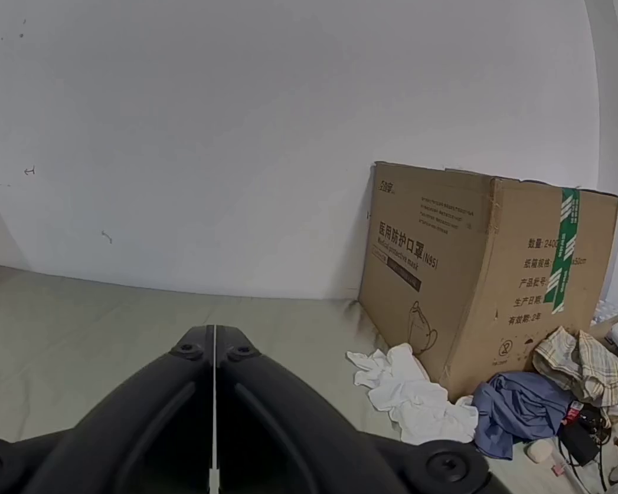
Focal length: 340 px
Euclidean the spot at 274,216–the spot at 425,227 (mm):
516
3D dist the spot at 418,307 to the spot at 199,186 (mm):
762
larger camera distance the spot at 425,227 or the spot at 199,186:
spot at 199,186
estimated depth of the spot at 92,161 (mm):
953
